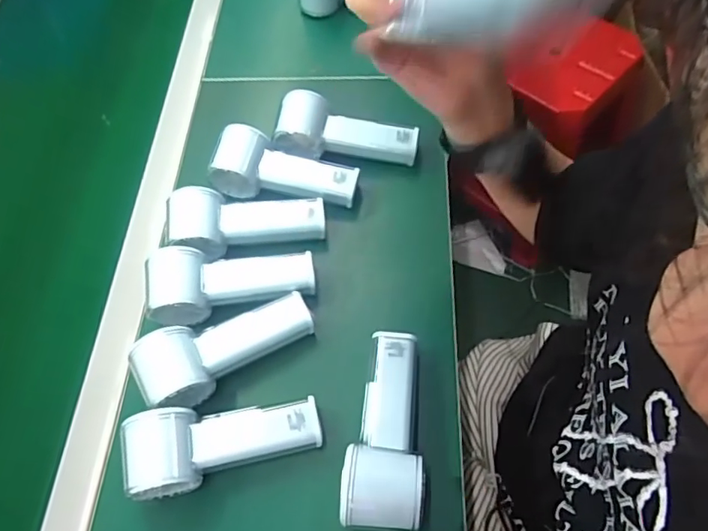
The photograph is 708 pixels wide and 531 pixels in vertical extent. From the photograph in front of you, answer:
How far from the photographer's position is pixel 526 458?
1.710 feet

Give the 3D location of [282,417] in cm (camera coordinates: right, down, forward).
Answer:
(-5.8, 12.2, 42.7)

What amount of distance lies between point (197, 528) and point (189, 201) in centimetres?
28.9

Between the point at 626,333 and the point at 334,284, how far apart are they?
27.3 cm

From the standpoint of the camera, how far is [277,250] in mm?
535

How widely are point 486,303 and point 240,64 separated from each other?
825mm

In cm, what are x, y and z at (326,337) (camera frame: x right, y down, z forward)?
(-2.6, 6.8, 49.7)

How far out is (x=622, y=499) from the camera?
1.045ft

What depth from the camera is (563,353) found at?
1.895 ft

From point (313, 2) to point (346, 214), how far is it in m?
0.33

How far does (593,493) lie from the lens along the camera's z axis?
1.263ft

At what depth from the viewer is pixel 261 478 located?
0.43 metres

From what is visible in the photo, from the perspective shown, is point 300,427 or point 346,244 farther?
point 346,244

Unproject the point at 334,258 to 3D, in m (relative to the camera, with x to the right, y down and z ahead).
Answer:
(-0.020, -0.007, 0.546)

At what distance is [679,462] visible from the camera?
0.924 feet

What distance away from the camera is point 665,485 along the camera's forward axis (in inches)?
11.18

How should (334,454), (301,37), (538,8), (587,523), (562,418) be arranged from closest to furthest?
(538,8)
(587,523)
(334,454)
(562,418)
(301,37)

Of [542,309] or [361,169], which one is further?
[542,309]

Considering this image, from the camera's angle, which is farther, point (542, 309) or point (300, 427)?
point (542, 309)

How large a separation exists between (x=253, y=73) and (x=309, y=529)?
0.75 metres

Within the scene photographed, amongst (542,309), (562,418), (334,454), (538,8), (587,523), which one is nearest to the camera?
(538,8)

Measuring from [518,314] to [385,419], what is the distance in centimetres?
99.8

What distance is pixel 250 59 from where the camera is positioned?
2.985 ft
